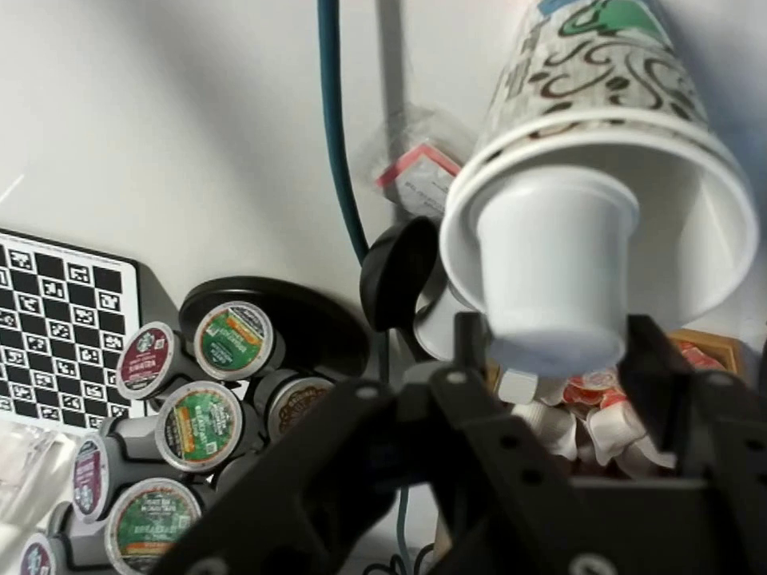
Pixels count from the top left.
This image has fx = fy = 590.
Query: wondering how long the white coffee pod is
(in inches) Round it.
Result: roughly 2 in
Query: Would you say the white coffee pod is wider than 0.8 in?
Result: yes
